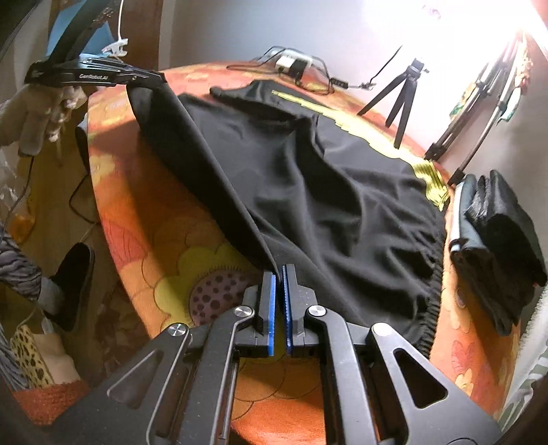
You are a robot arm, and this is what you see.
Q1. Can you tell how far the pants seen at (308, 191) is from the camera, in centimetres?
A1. Approximately 20.4 cm.

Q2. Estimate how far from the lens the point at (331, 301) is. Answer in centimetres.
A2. Roughly 13.4 cm from the viewpoint.

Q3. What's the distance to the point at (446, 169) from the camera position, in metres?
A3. I'd say 0.422 m.

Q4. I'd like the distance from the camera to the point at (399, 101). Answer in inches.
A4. Close to 14.4 in.

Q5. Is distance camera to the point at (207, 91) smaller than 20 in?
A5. yes

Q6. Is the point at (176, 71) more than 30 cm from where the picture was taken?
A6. yes

